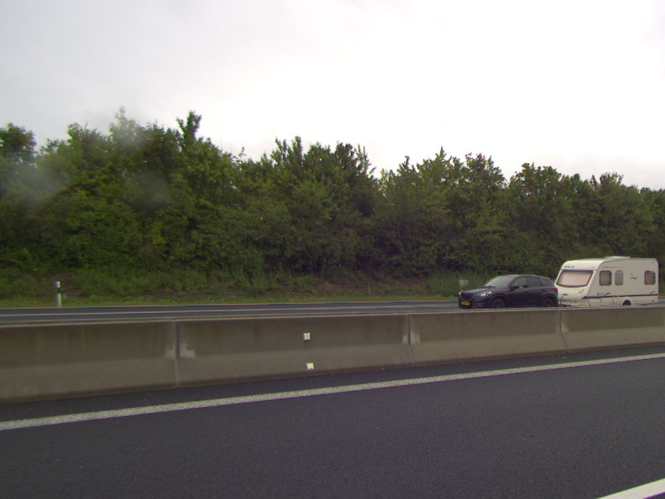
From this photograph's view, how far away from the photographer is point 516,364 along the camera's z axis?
7.97 meters

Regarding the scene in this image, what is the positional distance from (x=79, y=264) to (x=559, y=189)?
4159 cm

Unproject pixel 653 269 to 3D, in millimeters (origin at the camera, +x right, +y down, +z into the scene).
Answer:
(15285, 850, 22981)

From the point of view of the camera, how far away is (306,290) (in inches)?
1285

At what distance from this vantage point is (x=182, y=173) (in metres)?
33.7

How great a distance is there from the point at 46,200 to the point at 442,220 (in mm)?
25361

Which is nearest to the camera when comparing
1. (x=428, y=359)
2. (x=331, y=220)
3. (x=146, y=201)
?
(x=428, y=359)

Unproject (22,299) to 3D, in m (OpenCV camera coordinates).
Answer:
(-13.59, 2.15, 25.14)

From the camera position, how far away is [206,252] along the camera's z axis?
31.7 metres

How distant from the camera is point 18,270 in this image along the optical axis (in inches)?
1087

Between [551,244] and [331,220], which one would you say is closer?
[331,220]

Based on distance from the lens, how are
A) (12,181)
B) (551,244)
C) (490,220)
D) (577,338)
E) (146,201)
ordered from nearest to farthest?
(577,338), (12,181), (146,201), (490,220), (551,244)

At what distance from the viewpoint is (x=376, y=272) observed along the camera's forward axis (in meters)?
37.1

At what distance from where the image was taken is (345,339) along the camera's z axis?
7858 mm

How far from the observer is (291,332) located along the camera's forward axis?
759 cm

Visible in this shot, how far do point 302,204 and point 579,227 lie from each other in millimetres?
32313

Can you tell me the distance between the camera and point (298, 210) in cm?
3615

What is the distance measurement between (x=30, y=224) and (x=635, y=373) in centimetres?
2908

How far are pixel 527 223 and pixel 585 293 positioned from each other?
2933 centimetres

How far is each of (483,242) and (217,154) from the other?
72.1 ft

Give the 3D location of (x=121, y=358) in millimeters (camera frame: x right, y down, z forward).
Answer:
(-2544, 1291, 6718)

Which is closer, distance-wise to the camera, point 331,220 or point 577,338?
point 577,338
